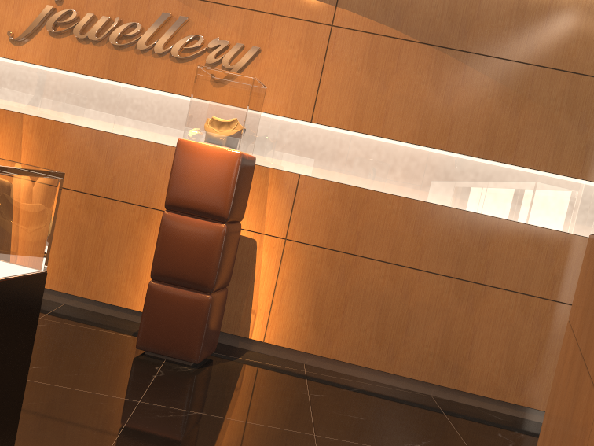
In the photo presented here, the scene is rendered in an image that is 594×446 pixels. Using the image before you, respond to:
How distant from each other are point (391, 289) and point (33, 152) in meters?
3.08

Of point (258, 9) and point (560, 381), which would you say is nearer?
point (560, 381)

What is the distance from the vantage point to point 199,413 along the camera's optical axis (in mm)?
3898

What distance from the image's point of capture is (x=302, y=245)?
5403 mm

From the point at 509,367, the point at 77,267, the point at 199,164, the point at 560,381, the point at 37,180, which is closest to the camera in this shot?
the point at 37,180

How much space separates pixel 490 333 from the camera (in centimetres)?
520

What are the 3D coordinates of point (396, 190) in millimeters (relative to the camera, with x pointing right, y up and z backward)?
(757, 245, -5289)

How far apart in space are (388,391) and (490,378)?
0.78 m

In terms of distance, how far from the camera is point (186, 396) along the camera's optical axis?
4.13 m

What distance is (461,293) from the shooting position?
5.22 meters

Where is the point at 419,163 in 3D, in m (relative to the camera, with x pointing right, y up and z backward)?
(0.93, 0.45, -5.26)

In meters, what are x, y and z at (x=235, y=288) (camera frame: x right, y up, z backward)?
(-0.48, -0.51, -5.49)

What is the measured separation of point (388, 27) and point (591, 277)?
9.00 feet

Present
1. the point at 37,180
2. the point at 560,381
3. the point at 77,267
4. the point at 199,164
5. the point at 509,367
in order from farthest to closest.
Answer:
the point at 77,267
the point at 509,367
the point at 199,164
the point at 560,381
the point at 37,180

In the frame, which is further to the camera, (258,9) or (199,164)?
(258,9)

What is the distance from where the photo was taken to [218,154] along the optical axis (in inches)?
183

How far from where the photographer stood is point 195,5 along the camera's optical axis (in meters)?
5.50

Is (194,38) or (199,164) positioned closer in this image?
(199,164)

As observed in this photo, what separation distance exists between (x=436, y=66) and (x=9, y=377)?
12.5 ft

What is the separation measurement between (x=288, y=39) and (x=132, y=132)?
1435 millimetres

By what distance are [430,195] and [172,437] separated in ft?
8.95

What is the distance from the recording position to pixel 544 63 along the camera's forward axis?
5097mm

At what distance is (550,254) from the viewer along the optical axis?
512 centimetres
